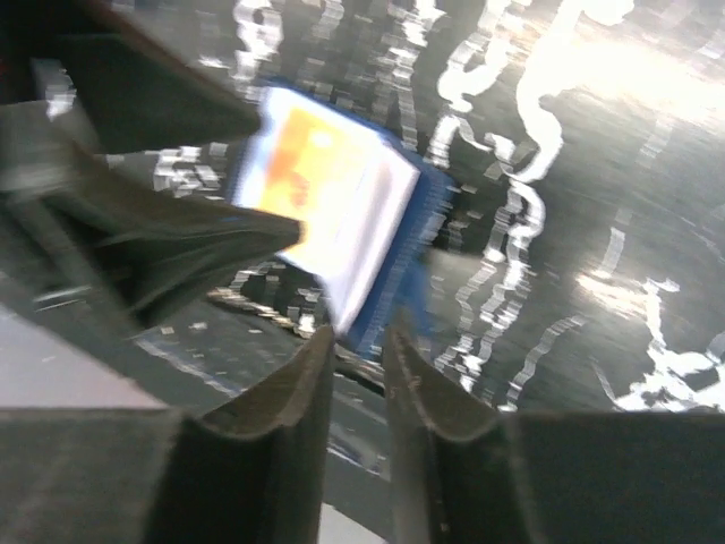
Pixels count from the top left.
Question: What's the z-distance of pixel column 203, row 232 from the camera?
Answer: About 15.1cm.

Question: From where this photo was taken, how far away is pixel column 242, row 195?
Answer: I'd estimate 29.3cm.

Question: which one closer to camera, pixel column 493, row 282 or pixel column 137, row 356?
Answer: Pixel column 493, row 282 sits closer.

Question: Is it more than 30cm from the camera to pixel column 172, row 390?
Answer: Yes.

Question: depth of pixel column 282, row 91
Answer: I'd estimate 26.4cm.

